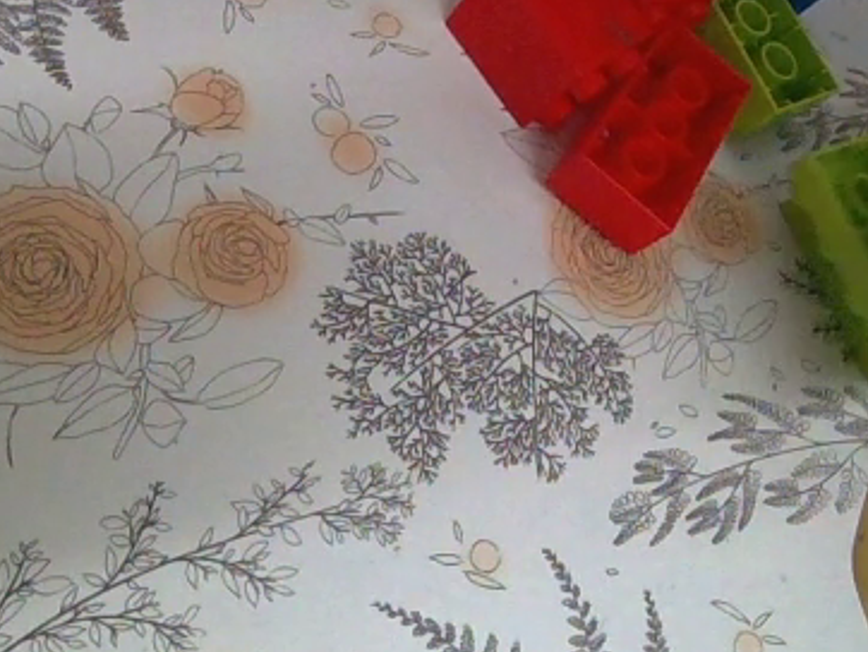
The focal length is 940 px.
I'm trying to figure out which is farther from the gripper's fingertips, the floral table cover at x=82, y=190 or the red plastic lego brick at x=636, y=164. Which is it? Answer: The red plastic lego brick
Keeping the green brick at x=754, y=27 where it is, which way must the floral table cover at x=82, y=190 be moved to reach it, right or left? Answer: Right
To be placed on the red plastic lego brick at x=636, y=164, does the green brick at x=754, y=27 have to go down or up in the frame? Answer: Down
